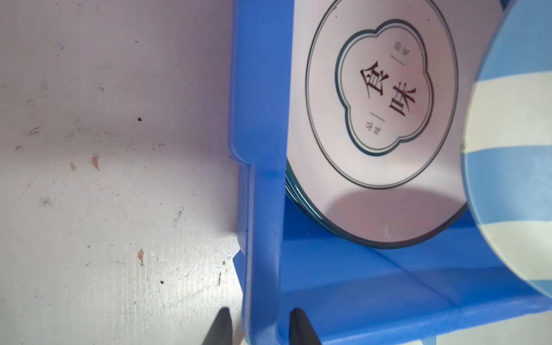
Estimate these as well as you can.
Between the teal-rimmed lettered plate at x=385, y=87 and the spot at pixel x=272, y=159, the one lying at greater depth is the teal-rimmed lettered plate at x=385, y=87.
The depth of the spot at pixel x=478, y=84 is 11.6 centimeters.
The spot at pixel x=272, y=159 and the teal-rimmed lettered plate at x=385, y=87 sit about 13.0 centimeters from each other.
